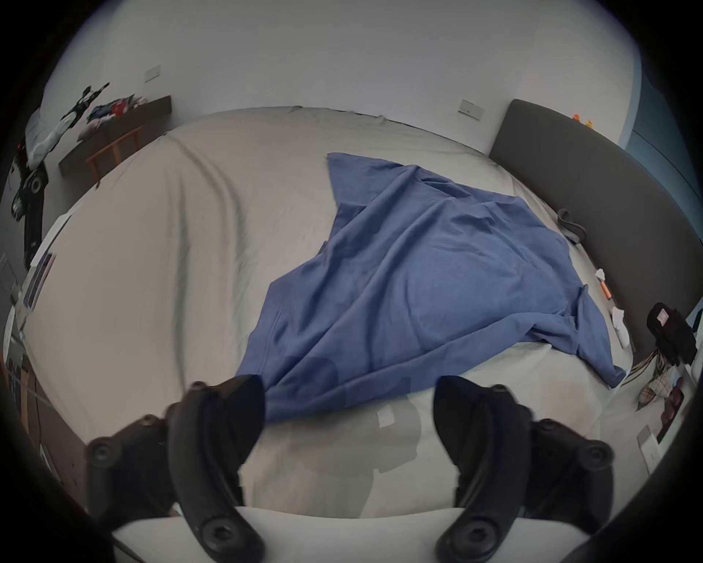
> I need to know which of point (443, 311) and point (333, 158) is farther from the camera.
Point (333, 158)
> what is distance of point (357, 367) to the camera
No need to be exact.
Approximately 151 mm
> Seen from the camera, which is farther off, point (208, 382) or point (411, 104)?
Point (411, 104)
> Would you say point (360, 114) sits under 540 mm away from the camera?
Nope
